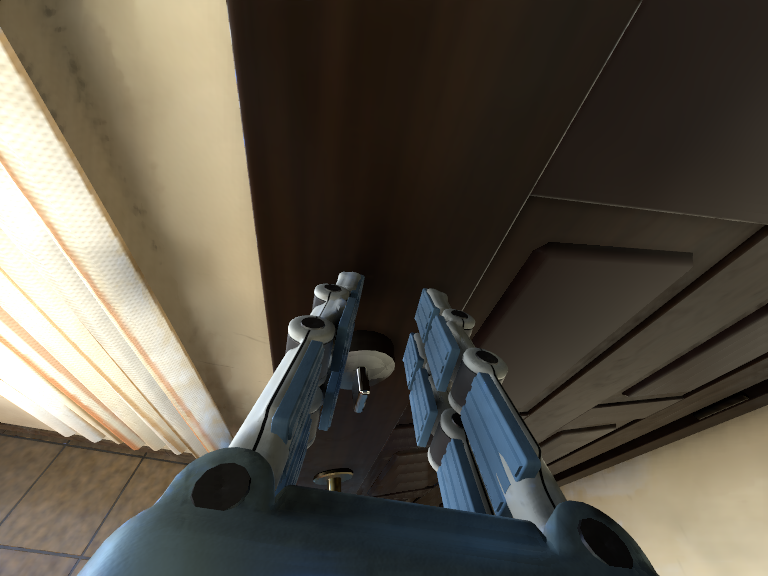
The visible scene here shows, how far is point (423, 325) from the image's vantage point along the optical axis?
144 millimetres

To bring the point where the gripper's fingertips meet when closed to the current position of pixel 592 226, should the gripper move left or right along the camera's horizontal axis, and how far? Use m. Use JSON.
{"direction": "right", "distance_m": 0.133}

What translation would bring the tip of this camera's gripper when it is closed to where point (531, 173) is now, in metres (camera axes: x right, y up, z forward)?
(0.073, 0.082, -0.002)

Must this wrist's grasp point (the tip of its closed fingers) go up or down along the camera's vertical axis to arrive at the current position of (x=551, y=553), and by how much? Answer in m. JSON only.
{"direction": "down", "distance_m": 0.017}

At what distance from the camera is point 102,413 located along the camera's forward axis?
65.4cm

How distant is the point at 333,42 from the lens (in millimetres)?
97

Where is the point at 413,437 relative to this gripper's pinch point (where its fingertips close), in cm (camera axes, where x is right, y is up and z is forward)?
(4.2, -19.0, 27.1)

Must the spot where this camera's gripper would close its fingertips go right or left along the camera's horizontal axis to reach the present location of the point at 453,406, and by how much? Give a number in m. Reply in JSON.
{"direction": "right", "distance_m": 0.024}

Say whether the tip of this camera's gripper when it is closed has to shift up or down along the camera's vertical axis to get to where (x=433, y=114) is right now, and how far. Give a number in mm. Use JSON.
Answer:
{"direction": "up", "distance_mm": 95}

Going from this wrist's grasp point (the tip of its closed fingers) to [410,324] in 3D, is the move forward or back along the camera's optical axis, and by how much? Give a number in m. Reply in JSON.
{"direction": "forward", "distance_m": 0.072}

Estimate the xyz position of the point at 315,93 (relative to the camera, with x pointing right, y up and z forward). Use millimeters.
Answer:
(-25, 71, 106)

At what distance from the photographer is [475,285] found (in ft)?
0.653

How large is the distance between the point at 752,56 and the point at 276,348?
0.288 m

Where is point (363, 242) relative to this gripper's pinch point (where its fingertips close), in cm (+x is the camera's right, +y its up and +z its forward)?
(-1.2, 5.0, 1.1)

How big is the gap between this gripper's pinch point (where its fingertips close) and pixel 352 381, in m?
0.095

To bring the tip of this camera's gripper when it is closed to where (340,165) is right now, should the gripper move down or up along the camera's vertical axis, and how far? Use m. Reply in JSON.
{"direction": "up", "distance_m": 0.078}

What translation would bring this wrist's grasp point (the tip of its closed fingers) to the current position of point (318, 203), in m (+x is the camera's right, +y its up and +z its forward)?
(-0.031, 0.065, -0.010)

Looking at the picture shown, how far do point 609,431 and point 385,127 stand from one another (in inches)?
29.97

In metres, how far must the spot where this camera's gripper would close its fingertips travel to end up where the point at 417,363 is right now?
0.021
